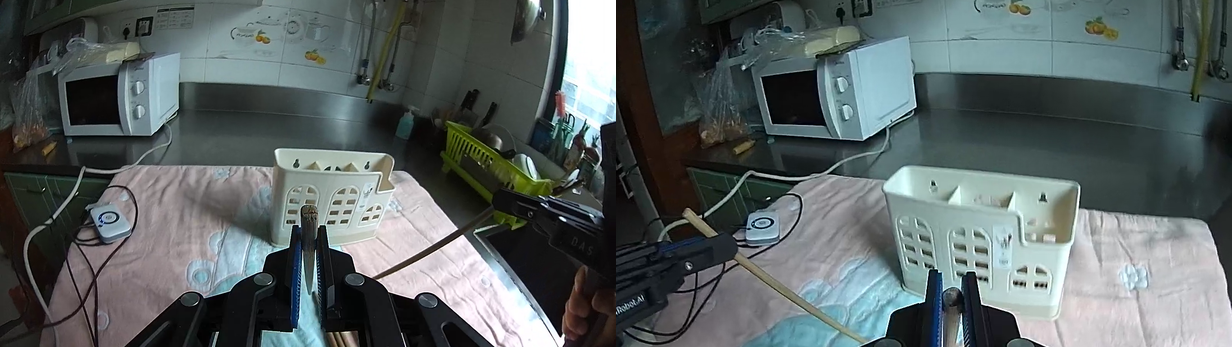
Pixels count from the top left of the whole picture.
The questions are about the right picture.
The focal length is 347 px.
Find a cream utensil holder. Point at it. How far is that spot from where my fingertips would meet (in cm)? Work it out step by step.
Where the fingertips would meet: at (949, 290), depth ≈ 12.9 cm
Cream utensil holder: at (982, 239), depth ≈ 32.8 cm
Ahead = object depth − fingertip depth = 32.8 − 12.9 = 19.9 cm
Right of the fingertips ≈ 3.3 cm
Down from the fingertips ≈ 0.7 cm
Straight-line distance = √(ahead² + right² + down²) = √(19.9² + 3.3² + 0.7²) = 20.2 cm
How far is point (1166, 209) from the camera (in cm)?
54.0
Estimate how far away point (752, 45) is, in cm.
108.4
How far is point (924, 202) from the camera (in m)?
0.333
